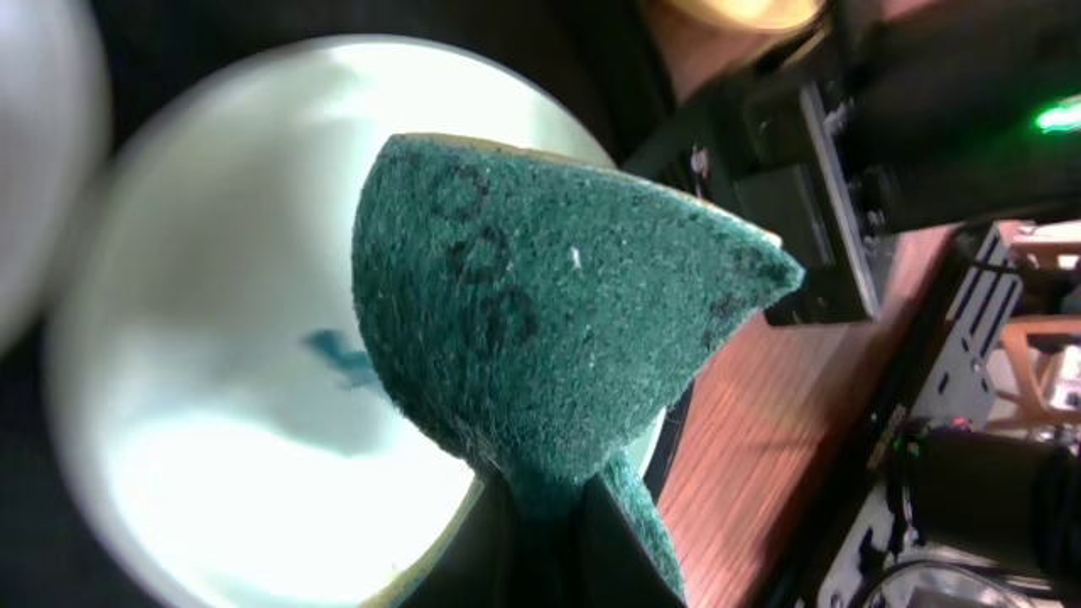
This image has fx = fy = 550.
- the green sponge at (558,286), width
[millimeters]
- around 61 millimetres
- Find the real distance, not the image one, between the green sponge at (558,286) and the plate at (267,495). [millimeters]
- around 124 millimetres
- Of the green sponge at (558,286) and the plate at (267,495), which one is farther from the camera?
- the plate
